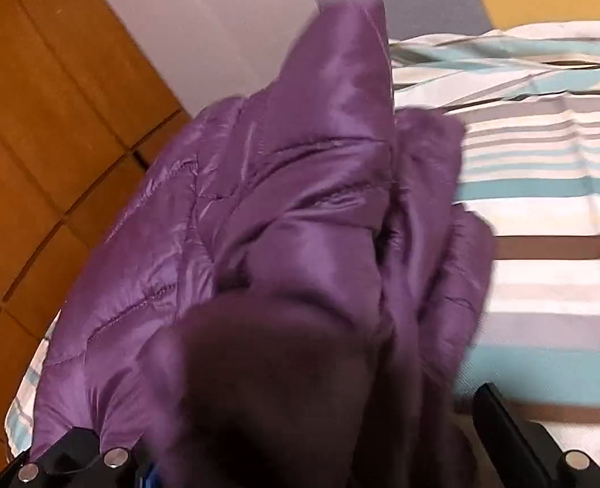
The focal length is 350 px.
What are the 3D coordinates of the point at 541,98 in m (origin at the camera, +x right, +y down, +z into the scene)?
(0.206, -0.140, 0.240)

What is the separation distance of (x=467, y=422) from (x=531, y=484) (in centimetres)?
4.7

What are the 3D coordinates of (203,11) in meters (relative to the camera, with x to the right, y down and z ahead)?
(-0.417, -0.955, 1.160)

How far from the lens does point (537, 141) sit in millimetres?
194

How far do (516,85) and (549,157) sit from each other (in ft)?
0.65

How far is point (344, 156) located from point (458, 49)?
0.67 meters

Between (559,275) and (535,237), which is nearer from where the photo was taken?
(559,275)

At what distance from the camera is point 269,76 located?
129.5 centimetres

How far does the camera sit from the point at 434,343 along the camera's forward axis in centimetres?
11.9

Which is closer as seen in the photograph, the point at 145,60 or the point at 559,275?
the point at 559,275

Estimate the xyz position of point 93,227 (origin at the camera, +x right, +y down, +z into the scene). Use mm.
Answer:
(-794, -90, 1181)

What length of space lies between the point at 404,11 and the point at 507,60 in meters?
0.28

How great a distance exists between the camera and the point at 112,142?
126.7 centimetres

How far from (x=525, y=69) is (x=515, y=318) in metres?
0.36

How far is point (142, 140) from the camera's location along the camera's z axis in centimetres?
138.3

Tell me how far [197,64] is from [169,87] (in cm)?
22.1

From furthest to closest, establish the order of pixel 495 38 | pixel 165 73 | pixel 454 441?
1. pixel 165 73
2. pixel 495 38
3. pixel 454 441

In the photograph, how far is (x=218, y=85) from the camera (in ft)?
4.67

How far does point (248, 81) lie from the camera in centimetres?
134.9

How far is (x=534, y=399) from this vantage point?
0.302ft

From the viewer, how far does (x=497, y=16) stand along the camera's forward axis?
1.813ft

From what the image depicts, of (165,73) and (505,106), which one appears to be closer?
(505,106)

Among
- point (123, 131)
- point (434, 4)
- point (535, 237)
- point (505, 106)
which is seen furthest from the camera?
point (123, 131)
